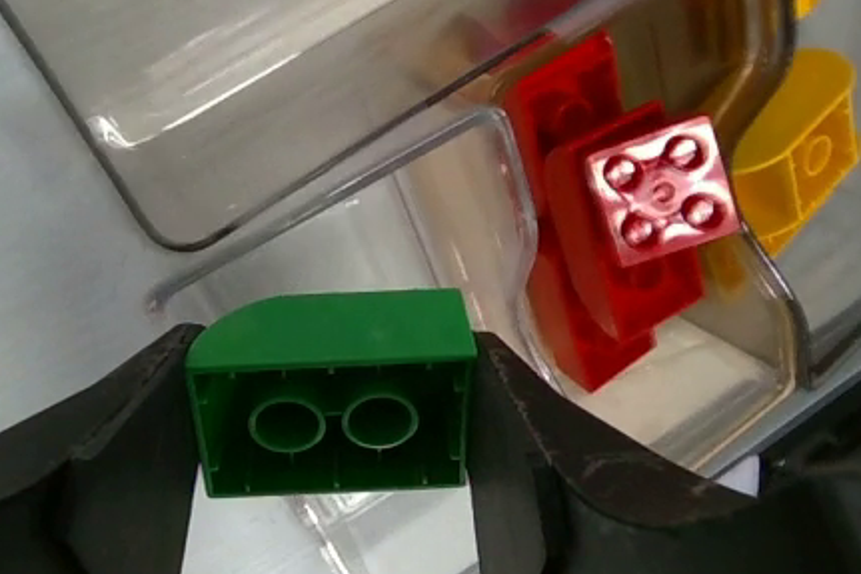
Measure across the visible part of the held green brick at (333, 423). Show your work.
Physical size ≈ 3.7 cm
Edge pixels: (328, 295), (336, 493)
Apparent size = √((336 − 328)² + (493 − 295)²) = 198 px
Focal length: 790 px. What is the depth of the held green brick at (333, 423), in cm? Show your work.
Distance from the camera = focal length × physical size / apparent size = 790 × 3.7 / 198 = 14.8 cm
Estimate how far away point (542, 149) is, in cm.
22.3
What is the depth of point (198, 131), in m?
0.20
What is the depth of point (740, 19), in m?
0.19
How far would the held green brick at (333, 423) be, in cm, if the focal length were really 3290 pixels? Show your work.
Distance from the camera = focal length × physical size / apparent size = 3290 × 3.7 / 198 = 61.5 cm
